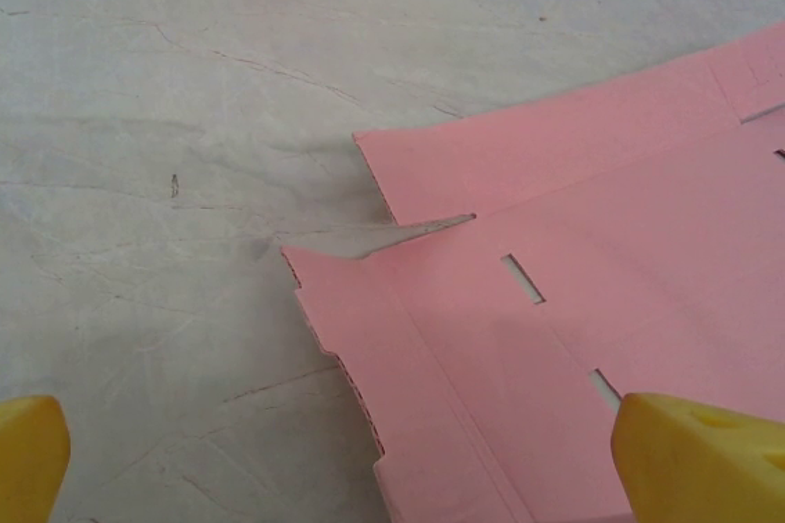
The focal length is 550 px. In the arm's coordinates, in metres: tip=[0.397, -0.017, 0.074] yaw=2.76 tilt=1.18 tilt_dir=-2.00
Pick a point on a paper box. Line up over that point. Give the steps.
Paper box: at (591, 305)
Going straight down, the gripper lands at: (315, 509)
Error right in the picture: about 0.090 m
Error up in the picture: about 0.061 m
Picture right, in the arm's axes = (cos(yaw), sin(yaw)) = (cos(2.76), sin(2.76)) = (-0.928, 0.372)
Picture up, in the arm's axes = (-sin(yaw), cos(yaw)) = (-0.372, -0.928)
Move = error right * picture right + error up * picture up = 0.090 * (-0.928, 0.372) + 0.061 * (-0.372, -0.928) = (-0.106, -0.023) m
New position = tip + move = (0.397, -0.017) + (-0.106, -0.023) = (0.291, -0.040) m
Length of the move = sqrt((-0.106)^2 + (-0.023)^2) = 0.108 m
Lined up to begin with (within 0.02 m)? 0.108 >= 0.02, so no
